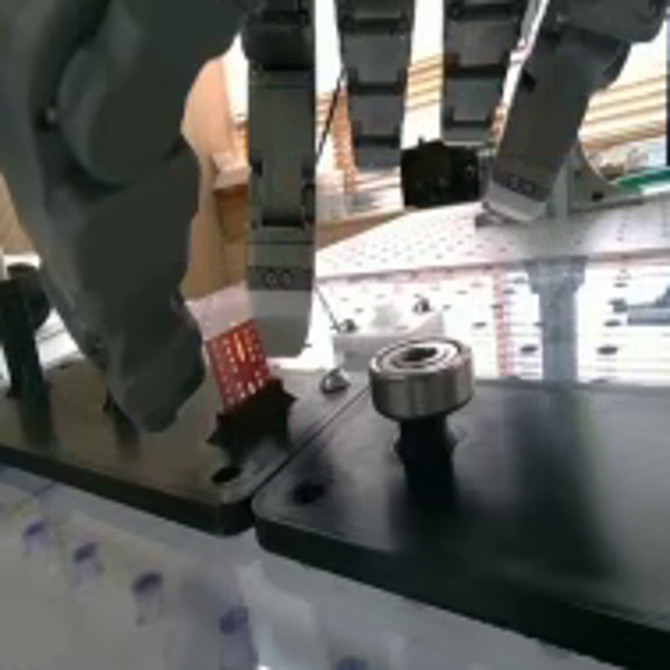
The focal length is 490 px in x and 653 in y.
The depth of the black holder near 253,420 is 14.6 cm.
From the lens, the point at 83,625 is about 9.6 cm away.
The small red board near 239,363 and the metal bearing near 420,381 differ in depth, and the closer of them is the metal bearing.
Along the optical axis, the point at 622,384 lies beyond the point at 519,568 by 4.5 cm.
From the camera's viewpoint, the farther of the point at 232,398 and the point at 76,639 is the point at 232,398.
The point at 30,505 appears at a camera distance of 14.6 cm.
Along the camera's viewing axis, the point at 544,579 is 7.4 cm out.
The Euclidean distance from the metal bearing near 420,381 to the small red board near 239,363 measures 6.4 cm.
